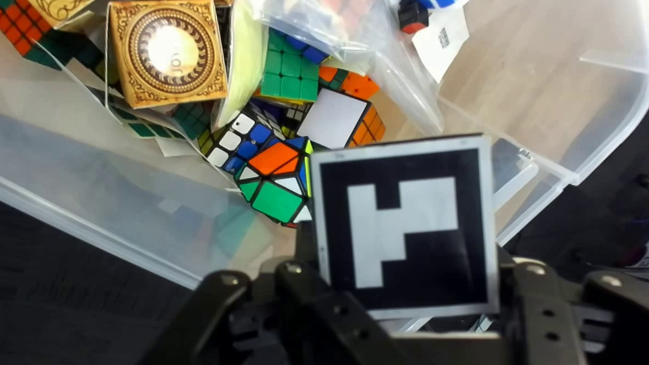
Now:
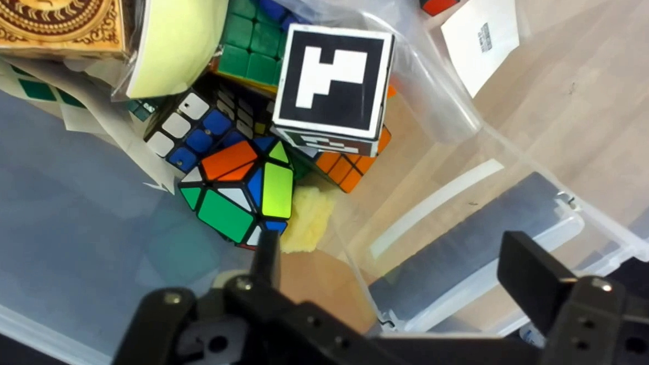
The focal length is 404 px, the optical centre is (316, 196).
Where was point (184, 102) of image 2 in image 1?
[236, 121]
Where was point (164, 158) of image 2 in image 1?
[221, 168]
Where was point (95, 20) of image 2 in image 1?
[209, 78]
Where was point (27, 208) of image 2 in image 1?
[175, 217]
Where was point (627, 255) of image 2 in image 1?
[565, 183]
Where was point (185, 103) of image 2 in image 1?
[236, 122]
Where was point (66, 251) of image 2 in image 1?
[207, 242]
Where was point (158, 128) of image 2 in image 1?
[216, 145]
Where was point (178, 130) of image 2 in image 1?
[231, 144]
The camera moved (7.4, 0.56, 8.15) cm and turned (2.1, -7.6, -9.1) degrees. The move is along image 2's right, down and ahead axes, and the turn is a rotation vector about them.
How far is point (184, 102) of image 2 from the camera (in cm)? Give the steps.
Match in image 1: (236, 121)
Lens distortion: small
Without the rotation = (236, 121) rotated by (-2.1, 7.6, 9.1) degrees = (302, 130)
Shift in x = 302 - 184 = 118 px
Pixels from centre = 302 - 316 = -14 px
Depth = (focal length * move right - pixels from centre * move ahead) / shift = (404 * 7.4 - (-14) * 8.15) / 118 = (2989.6 - (-114.1)) / 118 = 3103.7 / 118 = 26.3 cm
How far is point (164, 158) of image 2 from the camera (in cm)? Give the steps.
Match in image 1: (221, 168)
Lens distortion: small
Without the rotation = (221, 168) rotated by (-2.1, 7.6, 9.1) degrees = (280, 173)
Shift in x = 280 - 164 = 116 px
Pixels from centre = 280 - 316 = -36 px
Depth = (focal length * move right - pixels from centre * move ahead) / shift = (404 * 7.4 - (-36) * 8.15) / 116 = (2989.6 - (-293.4)) / 116 = 3283 / 116 = 28.3 cm
